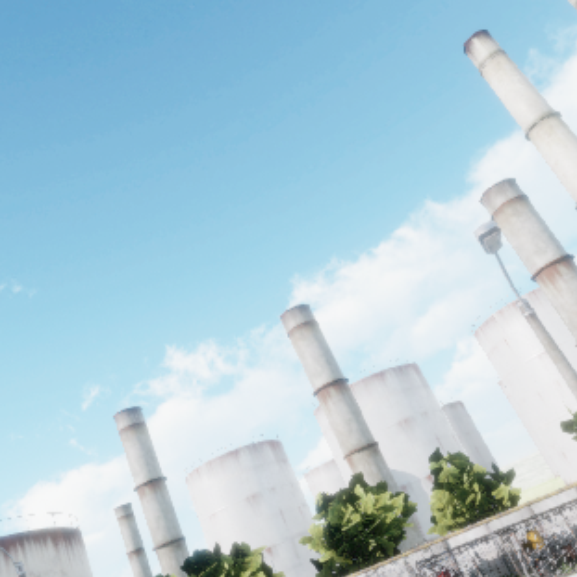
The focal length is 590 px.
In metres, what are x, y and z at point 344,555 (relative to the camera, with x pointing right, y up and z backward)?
(3.82, -19.82, -43.13)

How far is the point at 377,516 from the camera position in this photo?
43.7m

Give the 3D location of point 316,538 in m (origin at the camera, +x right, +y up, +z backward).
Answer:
(1.83, -19.04, -44.05)

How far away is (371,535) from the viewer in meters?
45.1

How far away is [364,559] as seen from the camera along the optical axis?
1702 inches

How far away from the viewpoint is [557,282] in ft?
275

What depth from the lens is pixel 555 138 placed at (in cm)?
4073

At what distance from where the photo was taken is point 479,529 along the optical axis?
3867 cm

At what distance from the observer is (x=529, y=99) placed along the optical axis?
42.1 m

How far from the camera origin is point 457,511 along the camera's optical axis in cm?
3942

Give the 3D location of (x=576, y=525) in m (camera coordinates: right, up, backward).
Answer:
(17.03, -14.51, -36.85)

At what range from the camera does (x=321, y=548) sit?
4473cm

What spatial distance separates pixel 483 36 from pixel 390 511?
3514cm
